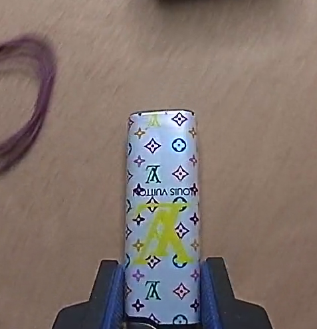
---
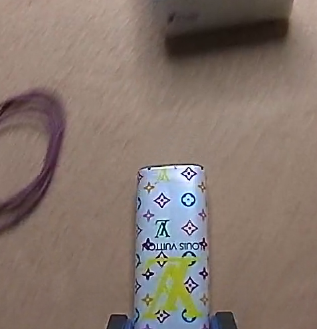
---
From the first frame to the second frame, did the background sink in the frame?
yes
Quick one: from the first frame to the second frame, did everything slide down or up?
down
